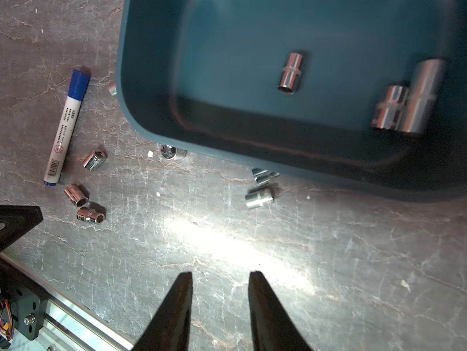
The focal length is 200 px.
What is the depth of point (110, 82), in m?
0.238
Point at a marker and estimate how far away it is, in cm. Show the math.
Pixel: (79, 78)
Endpoints: (49, 185), (82, 72)
Span in the image = sqrt((82 - 49)**2 + (185 - 72)**2) = 118 px
True span ~ 14.3 cm
Distance = focal length * true span / span in the image = 200 * 14.3 / 118 = 24.2 cm
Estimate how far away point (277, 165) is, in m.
0.120
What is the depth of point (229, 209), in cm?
20.0
